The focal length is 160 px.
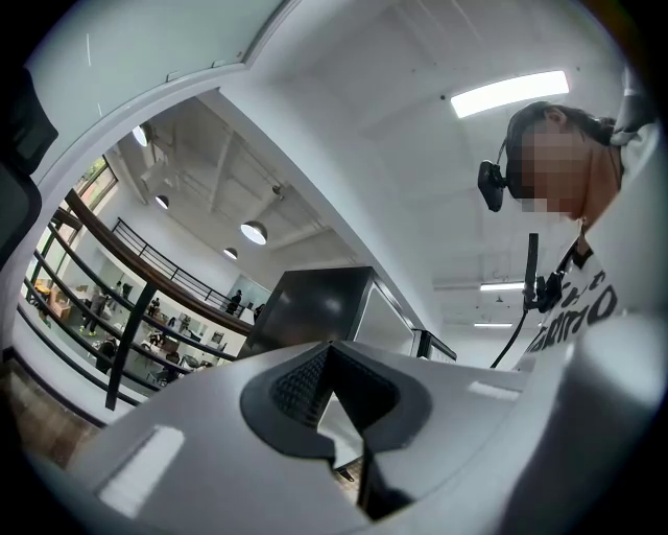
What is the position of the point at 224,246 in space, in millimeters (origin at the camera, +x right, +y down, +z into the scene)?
(-3837, -696, 4994)

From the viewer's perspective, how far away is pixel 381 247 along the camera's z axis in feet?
6.337

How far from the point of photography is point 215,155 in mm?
2493

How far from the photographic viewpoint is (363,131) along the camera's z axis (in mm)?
1839

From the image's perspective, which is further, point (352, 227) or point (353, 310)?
point (352, 227)

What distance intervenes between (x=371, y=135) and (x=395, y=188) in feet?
3.083

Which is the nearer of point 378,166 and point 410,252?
point 378,166

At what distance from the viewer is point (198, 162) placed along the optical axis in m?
2.701

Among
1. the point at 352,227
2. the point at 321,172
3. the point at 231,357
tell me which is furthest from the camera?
the point at 352,227

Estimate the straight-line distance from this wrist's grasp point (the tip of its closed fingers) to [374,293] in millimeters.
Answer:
214

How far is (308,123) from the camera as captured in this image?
1.241 metres

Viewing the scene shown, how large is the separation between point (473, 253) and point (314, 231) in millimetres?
3800

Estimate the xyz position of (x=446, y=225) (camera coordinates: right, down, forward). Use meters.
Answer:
(2.190, -0.776, 2.597)

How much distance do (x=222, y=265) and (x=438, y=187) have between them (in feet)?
21.433

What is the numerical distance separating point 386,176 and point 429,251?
2034 mm

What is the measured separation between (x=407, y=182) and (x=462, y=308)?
15.547 feet

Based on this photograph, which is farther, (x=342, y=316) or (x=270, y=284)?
(x=270, y=284)

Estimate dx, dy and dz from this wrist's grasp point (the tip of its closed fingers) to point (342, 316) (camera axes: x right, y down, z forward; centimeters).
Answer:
(1.1, 3.5, 15.9)

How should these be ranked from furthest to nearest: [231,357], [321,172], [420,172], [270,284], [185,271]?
[270,284]
[185,271]
[420,172]
[321,172]
[231,357]

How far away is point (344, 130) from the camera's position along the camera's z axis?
1.649 m

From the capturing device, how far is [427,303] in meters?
3.452

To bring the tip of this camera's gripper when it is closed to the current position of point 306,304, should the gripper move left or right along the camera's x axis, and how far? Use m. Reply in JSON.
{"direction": "left", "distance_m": 0.066}

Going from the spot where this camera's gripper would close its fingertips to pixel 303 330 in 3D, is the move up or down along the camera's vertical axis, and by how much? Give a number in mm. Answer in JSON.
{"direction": "down", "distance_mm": 79}

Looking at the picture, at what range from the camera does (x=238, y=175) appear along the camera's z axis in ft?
9.858

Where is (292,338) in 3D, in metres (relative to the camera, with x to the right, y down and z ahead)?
(-0.082, 0.152, 0.307)

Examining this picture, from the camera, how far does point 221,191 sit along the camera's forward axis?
3.533 metres

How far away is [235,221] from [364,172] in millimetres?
4470
